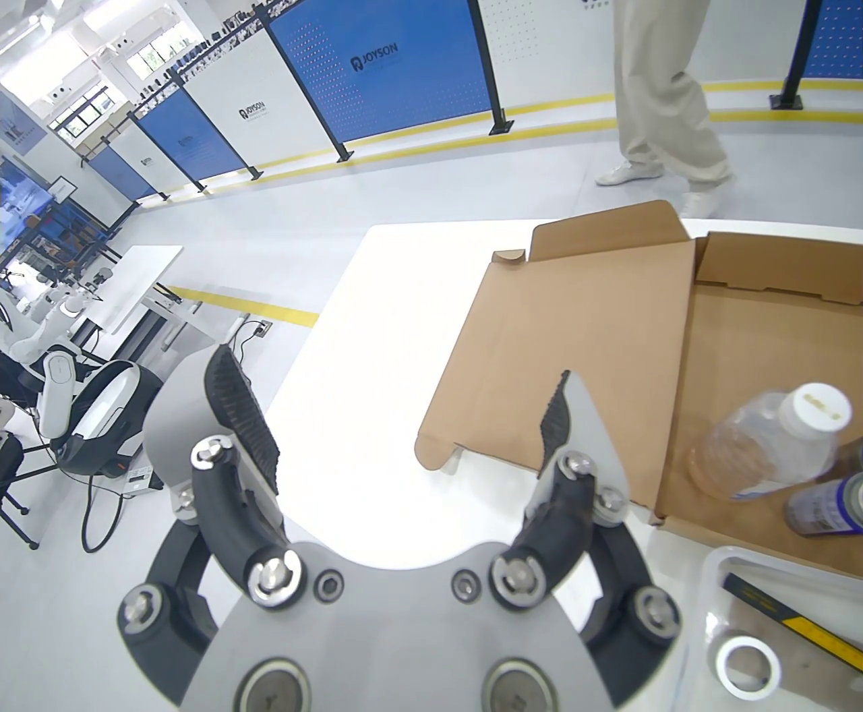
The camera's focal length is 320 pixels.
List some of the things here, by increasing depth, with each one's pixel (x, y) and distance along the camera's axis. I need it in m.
1. open cardboard box: [668, 333]; 0.324 m
2. white table: [344, 421]; 0.521 m
3. white table: [137, 272]; 1.794 m

